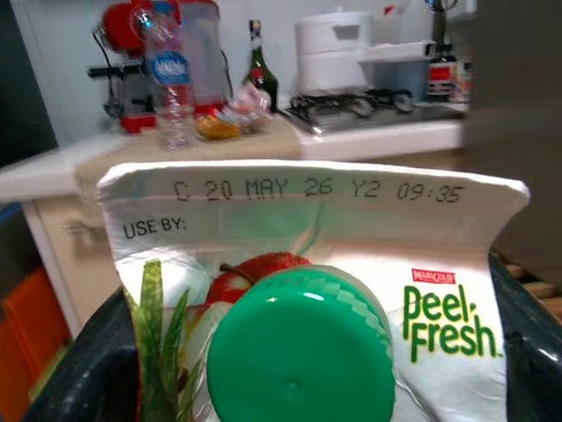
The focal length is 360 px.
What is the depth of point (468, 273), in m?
0.069
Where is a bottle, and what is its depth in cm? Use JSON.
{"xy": [172, 90], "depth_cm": 52.9}
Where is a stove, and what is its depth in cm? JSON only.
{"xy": [340, 105], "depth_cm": 80.6}
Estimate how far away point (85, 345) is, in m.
0.061
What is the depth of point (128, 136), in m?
0.766
